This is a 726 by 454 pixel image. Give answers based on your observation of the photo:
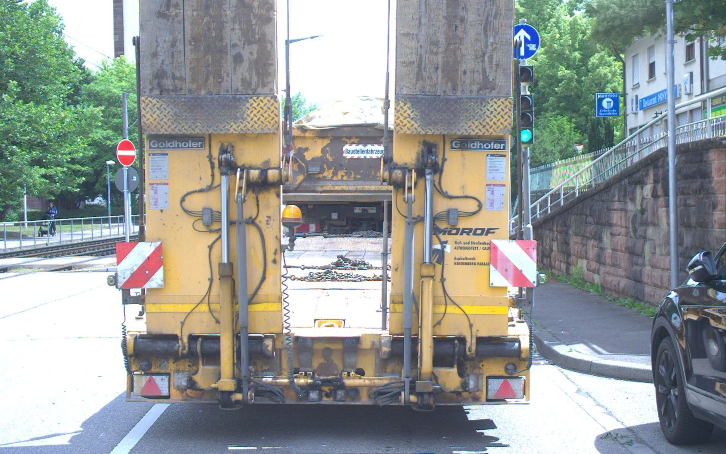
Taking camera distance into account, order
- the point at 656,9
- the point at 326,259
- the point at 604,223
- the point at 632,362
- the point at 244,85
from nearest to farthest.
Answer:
the point at 244,85, the point at 632,362, the point at 656,9, the point at 326,259, the point at 604,223

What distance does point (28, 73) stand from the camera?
58.1m

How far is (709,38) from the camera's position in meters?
16.9

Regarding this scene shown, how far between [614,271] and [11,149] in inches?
1722

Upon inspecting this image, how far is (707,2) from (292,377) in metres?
9.65

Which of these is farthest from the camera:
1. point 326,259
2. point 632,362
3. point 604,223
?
point 604,223

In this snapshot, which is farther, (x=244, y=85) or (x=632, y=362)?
(x=632, y=362)

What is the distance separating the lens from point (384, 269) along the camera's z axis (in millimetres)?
12094

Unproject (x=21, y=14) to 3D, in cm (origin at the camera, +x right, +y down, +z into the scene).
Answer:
(-1480, -902, 5663)

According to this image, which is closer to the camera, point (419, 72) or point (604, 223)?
point (419, 72)

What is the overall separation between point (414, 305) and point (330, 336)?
2.34ft

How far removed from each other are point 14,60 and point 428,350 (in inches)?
2325

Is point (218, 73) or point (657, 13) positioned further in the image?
point (657, 13)

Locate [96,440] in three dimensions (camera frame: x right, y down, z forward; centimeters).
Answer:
(-168, 138, 827)

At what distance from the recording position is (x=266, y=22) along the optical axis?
297 inches

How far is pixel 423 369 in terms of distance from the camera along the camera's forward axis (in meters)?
7.92

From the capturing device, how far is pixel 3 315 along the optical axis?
57.3 ft

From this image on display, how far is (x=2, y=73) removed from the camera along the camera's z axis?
183 ft

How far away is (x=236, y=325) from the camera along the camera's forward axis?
303 inches

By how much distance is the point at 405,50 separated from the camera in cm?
755

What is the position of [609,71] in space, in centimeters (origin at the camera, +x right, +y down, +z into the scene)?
(1390, -835, 7234)

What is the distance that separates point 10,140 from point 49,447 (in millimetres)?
48756

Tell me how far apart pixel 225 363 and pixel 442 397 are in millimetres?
1294
